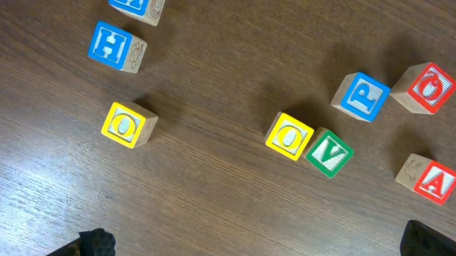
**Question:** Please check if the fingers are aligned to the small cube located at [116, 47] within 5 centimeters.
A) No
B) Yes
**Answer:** A

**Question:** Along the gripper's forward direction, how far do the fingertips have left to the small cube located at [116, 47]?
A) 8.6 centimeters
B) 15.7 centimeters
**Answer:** B

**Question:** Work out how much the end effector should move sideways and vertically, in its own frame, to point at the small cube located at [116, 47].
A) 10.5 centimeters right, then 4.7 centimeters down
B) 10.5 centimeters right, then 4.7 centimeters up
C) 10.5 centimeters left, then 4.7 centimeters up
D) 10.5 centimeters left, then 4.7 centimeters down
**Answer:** C

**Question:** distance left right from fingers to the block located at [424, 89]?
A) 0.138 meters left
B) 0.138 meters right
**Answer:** B

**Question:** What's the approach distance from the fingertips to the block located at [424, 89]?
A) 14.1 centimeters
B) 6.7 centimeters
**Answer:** A

